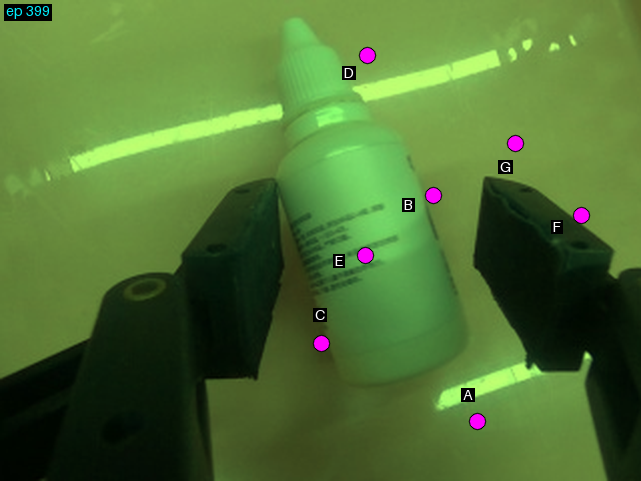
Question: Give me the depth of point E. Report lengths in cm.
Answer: around 8.1 centimeters

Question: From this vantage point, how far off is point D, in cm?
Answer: around 11.9 centimeters

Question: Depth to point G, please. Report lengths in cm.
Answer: around 11.8 centimeters

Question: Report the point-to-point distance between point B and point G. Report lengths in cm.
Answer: around 2.9 centimeters

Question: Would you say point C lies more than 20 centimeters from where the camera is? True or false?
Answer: false

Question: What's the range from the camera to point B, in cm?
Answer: around 11.7 centimeters

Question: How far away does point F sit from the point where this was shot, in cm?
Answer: around 11.7 centimeters

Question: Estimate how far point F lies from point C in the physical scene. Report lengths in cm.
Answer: around 8.1 centimeters

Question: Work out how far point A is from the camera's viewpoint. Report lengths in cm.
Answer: around 11.2 centimeters

